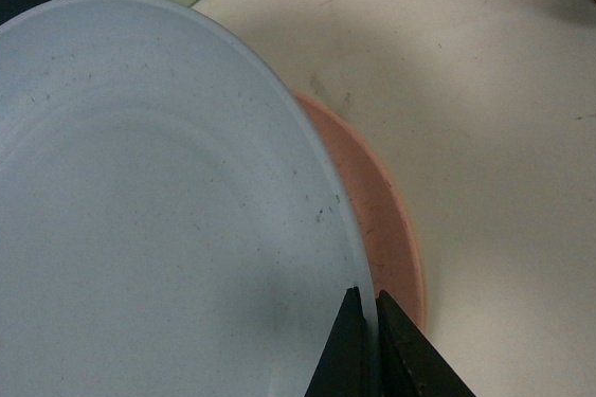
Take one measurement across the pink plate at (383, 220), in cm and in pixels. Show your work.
Physical size ~ 10.9 cm
Edges: (334, 113), (422, 329)
Size in the image = sqrt((422 - 334)**2 + (329 - 113)**2) = 233 px
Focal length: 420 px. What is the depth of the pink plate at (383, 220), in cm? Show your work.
Depth = focal length * physical size / size in the image = 420 * 10.9 / 233 = 19.6 cm
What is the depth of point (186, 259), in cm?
13.6
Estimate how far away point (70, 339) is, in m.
0.151
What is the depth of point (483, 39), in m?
0.215
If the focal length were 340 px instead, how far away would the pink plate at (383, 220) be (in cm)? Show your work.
Depth = focal length * physical size / size in the image = 340 * 10.9 / 233 = 15.9 cm
